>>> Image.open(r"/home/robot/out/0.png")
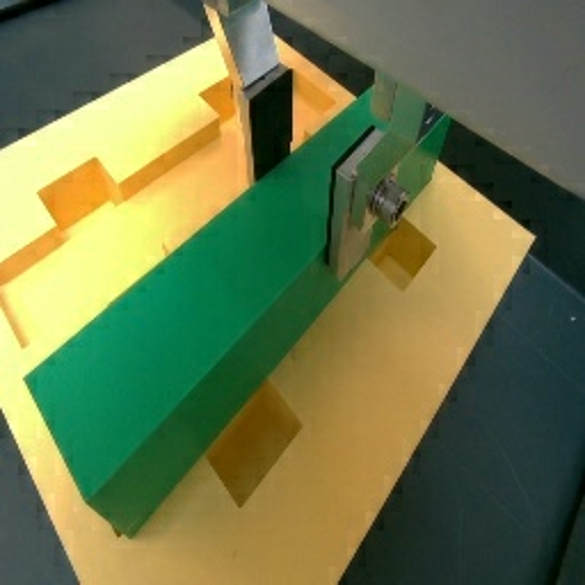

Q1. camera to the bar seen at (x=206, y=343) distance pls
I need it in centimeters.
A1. 10.8 centimetres

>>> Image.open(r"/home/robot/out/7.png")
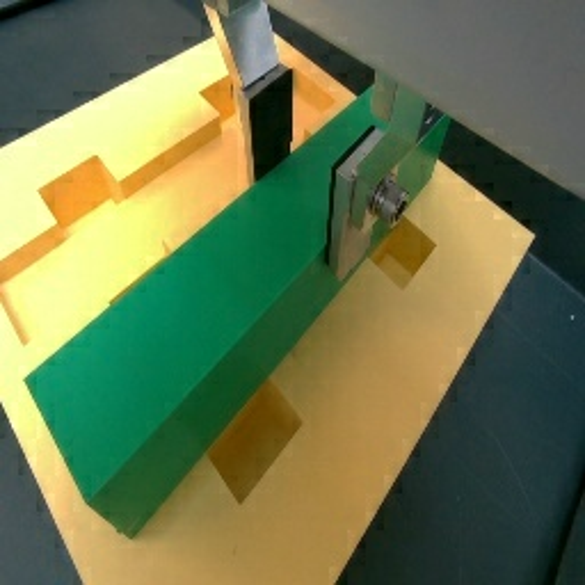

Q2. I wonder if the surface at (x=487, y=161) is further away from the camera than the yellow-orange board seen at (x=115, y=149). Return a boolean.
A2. True

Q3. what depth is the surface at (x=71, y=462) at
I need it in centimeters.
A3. 9.1 centimetres

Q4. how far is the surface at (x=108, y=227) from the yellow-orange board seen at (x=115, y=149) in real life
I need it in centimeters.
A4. 3.7 centimetres

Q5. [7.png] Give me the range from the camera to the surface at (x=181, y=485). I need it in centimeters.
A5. 12.6 centimetres

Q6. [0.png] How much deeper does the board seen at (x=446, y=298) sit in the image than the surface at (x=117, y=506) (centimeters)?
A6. 7.1 centimetres

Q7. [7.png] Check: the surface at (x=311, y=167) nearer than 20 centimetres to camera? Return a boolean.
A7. True

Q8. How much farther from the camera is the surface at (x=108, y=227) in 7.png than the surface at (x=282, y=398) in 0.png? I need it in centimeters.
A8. 4.3 centimetres

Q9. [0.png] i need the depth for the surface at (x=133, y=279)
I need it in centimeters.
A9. 17.3 centimetres

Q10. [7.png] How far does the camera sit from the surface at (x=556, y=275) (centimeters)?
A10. 25.2 centimetres

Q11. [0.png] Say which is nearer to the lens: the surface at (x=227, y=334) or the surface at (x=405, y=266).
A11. The surface at (x=227, y=334)

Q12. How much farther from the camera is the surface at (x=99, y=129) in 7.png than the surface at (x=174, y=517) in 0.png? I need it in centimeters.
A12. 8.4 centimetres

